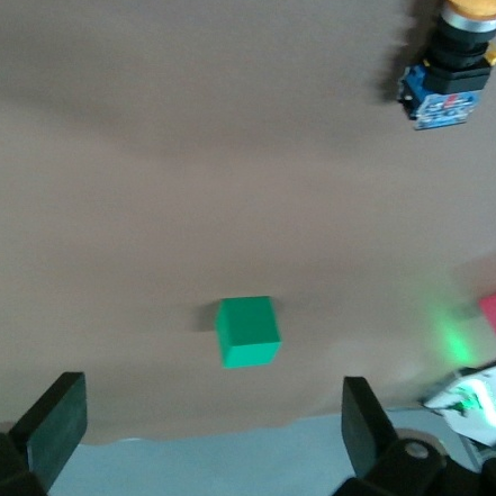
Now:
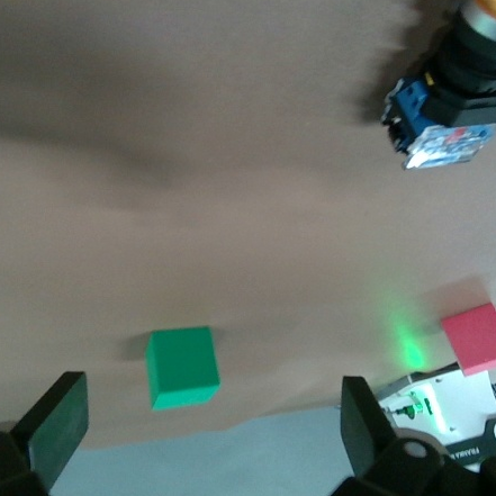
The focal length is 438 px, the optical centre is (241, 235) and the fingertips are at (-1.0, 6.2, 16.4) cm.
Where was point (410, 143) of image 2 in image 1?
[417, 109]
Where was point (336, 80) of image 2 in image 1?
[359, 70]
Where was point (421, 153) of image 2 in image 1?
[425, 116]
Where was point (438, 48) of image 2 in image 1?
[430, 42]
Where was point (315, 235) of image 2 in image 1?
[354, 204]
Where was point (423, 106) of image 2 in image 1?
[423, 81]
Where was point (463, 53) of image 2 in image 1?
[447, 41]
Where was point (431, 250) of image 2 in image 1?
[456, 219]
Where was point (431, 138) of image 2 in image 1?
[431, 104]
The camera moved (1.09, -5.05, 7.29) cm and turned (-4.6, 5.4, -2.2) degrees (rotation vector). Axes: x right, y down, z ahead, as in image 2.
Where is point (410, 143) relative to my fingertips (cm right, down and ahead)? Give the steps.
In image 1: (417, 109)
Lens distortion: small
Without the rotation = (417, 109) rotated by (4.6, -5.4, 2.2) degrees = (380, 81)
Parallax in y = 81 - 143 = -62 px
Pixels from centre = 81 - 235 = -154 px
Depth = (focal length * move down - pixels from centre * move ahead) / parallax = (438 * (-5.05) - (-154) * 7.29) / (-62) = (-2211.9 - (-1122.66)) / (-62) = -1089.24 / (-62) = 17.6 cm
Right of the camera = (x - centre x) * depth / focal length = (410 - 241) * 17.6 / 438 = 6.8 cm
Down from the camera = (y - centre y) * depth / focal length = (143 - 235) * 17.6 / 438 = -3.7 cm
From the fingertips = (right, down, depth) - fingertips = (6.8, -3.7, 17.6) - (-1.0, 6.2, 16.4) = (7.8, -9.9, 1.2) cm
If I closed now, would that point be between the fingertips? no
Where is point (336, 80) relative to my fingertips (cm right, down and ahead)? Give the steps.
In image 1: (359, 70)
Lens distortion: small
Without the rotation = (359, 70) rotated by (4.6, -5.4, 2.2) degrees = (326, 37)
Parallax in y = 37 - 80 = -43 px
Pixels from centre = 37 - 235 = -198 px
Depth = (focal length * move down - pixels from centre * move ahead) / parallax = (438 * (-5.05) - (-198) * 7.29) / (-43) = (-2211.9 - (-1443.42)) / (-43) = -768.48 / (-43) = 17.9 cm
Right of the camera = (x - centre x) * depth / focal length = (336 - 241) * 17.9 / 438 = 3.9 cm
Down from the camera = (y - centre y) * depth / focal length = (80 - 235) * 17.9 / 438 = -6.3 cm
From the fingertips = (right, down, depth) - fingertips = (3.9, -6.3, 17.9) - (-1.0, 6.2, 16.4) = (4.9, -12.5, 1.5) cm
If I closed now, would that point be between the fingertips? no
